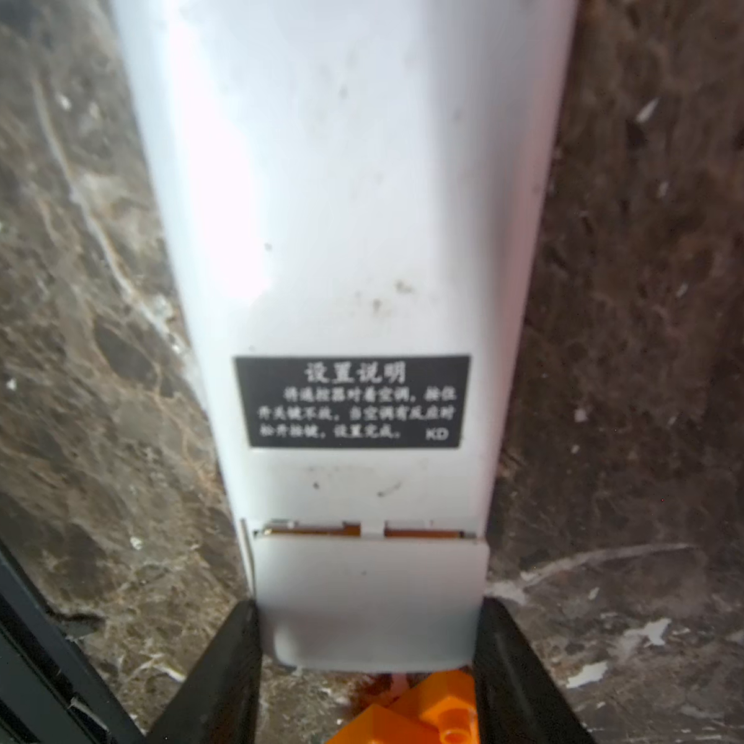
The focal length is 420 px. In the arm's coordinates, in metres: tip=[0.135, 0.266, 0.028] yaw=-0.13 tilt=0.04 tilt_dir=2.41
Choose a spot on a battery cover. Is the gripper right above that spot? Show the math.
Battery cover: at (369, 581)
Where the gripper would land: (357, 626)
Gap right in the picture ≈ 0.003 m
Gap up in the picture ≈ 0.017 m
Picture right, in the arm's axes = (cos(yaw), sin(yaw)) = (cos(-0.13), sin(-0.13)) = (0.992, -0.130)
Picture up, in the arm's axes = (-sin(yaw), cos(yaw)) = (0.130, 0.992)
Move = gap right × picture right + gap up × picture up = 0.003 × (0.992, -0.130) + 0.017 × (0.130, 0.992) = (0.005, 0.016) m
Goal = tip + move = (0.135, 0.266) + (0.005, 0.016) = (0.140, 0.282) m
Distance to move = √(0.005² + 0.016²) = 0.017 m
Lined up (within 0.02 m)? 0.017 < 0.02, so yes
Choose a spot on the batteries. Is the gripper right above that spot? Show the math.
Batteries: at (310, 531)
Where the gripper would land: (357, 626)
Gap right in the picture ≈ -0.009 m
Gap up in the picture ≈ 0.026 m
Picture right, in the arm's axes = (cos(yaw), sin(yaw)) = (cos(-0.13), sin(-0.13)) = (0.992, -0.130)
Picture up, in the arm's axes = (-sin(yaw), cos(yaw)) = (0.130, 0.992)
Move = gap right × picture right + gap up × picture up = -0.009 × (0.992, -0.130) + 0.026 × (0.130, 0.992) = (-0.006, 0.027) m
Goal = tip + move = (0.135, 0.266) + (-0.006, 0.027) = (0.129, 0.293) m
Distance to move = √((-0.006)² + 0.027²) = 0.028 m
Lined up (within 0.02 m)? 0.028 ≥ 0.02, so no
